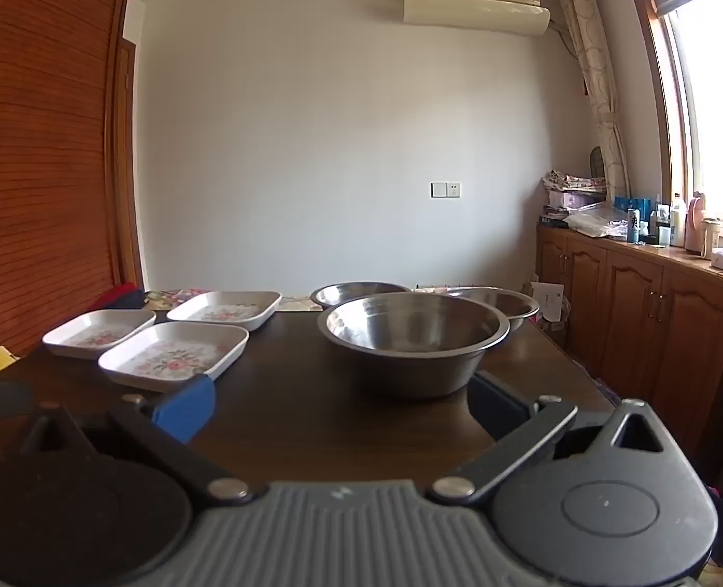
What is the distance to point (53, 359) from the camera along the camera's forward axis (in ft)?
1.16

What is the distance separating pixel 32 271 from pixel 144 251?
61.73 inches

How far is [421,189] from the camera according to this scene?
2.19 m

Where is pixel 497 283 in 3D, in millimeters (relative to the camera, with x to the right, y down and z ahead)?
(842, -60, 2291)

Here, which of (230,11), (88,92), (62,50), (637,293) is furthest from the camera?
(230,11)

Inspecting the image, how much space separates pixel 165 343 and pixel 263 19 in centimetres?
238.9

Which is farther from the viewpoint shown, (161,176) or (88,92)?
(161,176)

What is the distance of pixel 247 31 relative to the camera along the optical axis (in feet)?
6.42

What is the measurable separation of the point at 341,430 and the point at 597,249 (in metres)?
1.74

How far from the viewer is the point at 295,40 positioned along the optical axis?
1.98 metres

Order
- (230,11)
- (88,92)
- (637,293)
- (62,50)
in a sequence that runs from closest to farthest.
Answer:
(62,50) → (88,92) → (637,293) → (230,11)

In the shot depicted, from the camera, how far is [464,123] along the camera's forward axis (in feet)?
6.86

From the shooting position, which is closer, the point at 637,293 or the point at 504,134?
the point at 637,293

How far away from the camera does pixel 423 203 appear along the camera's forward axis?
2.20 meters

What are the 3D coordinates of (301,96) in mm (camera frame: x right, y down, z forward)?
(-345, -1169, 2068)

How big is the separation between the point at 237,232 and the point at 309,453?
7.178 feet

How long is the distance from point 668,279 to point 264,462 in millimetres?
1464

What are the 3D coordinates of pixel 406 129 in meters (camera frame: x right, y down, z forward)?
(0.268, -0.953, 2.111)

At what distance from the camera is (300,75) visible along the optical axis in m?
2.04

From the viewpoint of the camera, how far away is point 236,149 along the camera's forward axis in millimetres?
2137

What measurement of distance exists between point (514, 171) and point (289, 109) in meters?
1.40

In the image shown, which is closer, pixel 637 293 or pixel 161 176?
pixel 637 293

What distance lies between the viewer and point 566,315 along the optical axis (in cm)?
186.2
